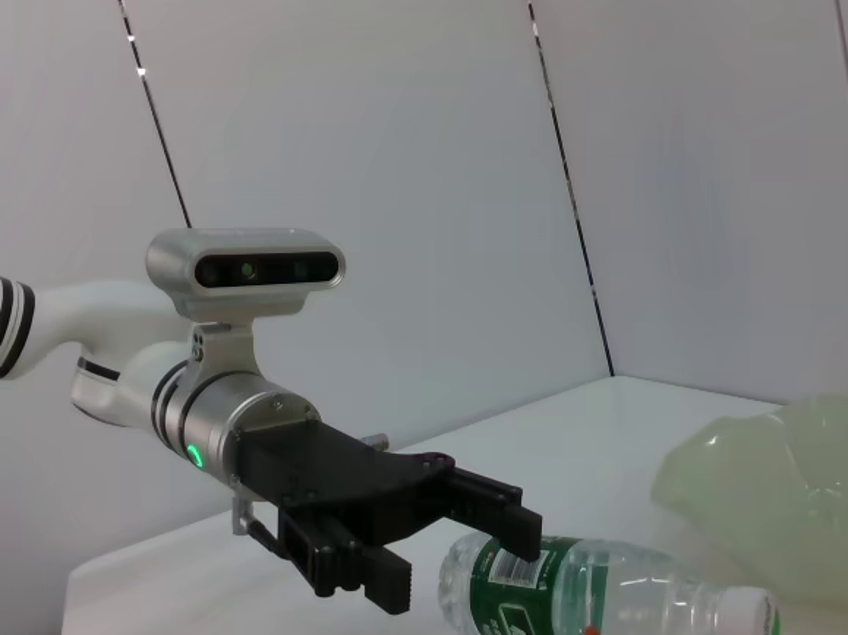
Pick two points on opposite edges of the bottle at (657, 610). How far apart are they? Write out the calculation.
Physical size ≈ 17.7 cm
Endpoints: (439, 574), (779, 630)
Apparent size = √((779 - 439)² + (630 - 574)²) = 345 px
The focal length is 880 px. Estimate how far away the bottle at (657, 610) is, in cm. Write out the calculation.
Distance = focal length · physical size / apparent size = 880 · 17.7 / 345 = 45.1 cm
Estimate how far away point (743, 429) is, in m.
0.585
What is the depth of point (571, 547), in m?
0.450
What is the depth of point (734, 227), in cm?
77.2
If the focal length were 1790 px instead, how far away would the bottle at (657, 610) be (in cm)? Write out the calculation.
Distance = focal length · physical size / apparent size = 1790 · 17.7 / 345 = 91.8 cm
